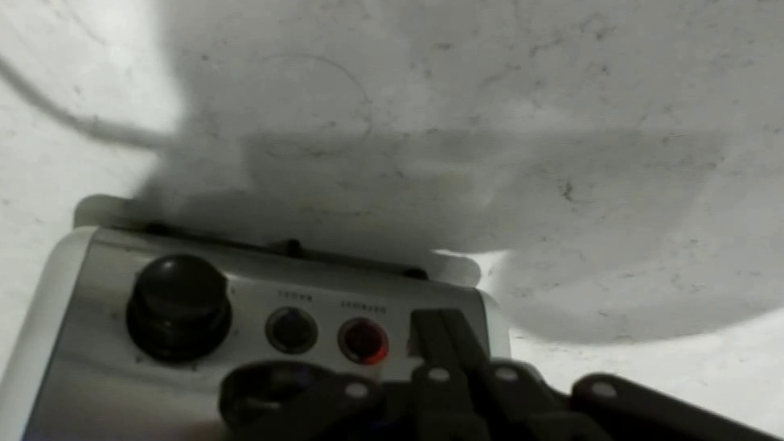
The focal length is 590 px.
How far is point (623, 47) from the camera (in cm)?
15.1
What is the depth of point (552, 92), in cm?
16.4
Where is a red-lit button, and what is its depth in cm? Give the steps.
Location: (363, 341)
Opposite edges: (363, 317), (363, 364)
Apparent size = 364 − 317 = 47 px
Real size ≈ 1.5 cm
Distance = focal length × real size ÷ apparent size = 590 × 1.5 ÷ 47 = 18.8 cm
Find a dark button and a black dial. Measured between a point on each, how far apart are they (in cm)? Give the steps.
Dark button: pixel (290, 329), depth ≈ 18.4 cm
Black dial: pixel (179, 305), depth ≈ 15.9 cm
Difference across the image ≈ 3.0 cm
Depth difference = 18.4 − 15.9 = 2.5 cm
Straight-line distance = √(difference across the image² + depth difference²) = √(3.0² + 2.5²) = 3.9 cm
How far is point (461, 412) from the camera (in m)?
0.108
